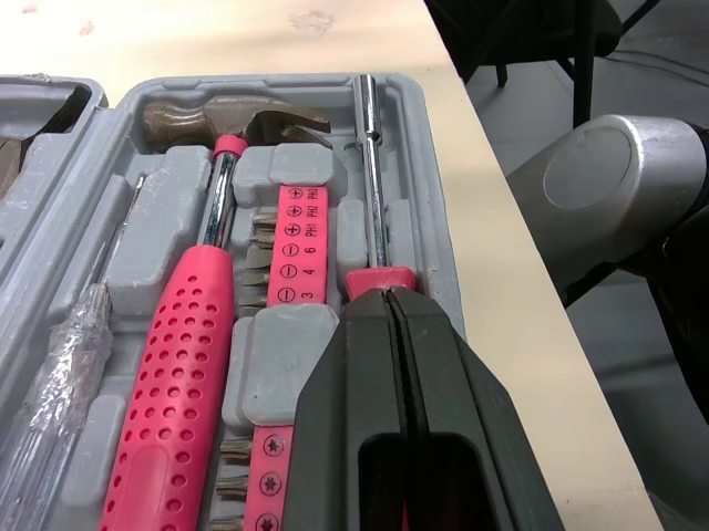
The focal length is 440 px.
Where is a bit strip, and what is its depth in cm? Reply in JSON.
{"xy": [297, 242], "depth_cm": 12.0}
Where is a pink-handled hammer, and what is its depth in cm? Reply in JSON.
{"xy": [182, 376], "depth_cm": 9.9}
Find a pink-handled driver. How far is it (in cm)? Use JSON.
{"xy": [368, 166], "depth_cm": 14.0}
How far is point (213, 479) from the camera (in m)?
0.095
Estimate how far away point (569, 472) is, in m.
0.098
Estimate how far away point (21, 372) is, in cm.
10.3
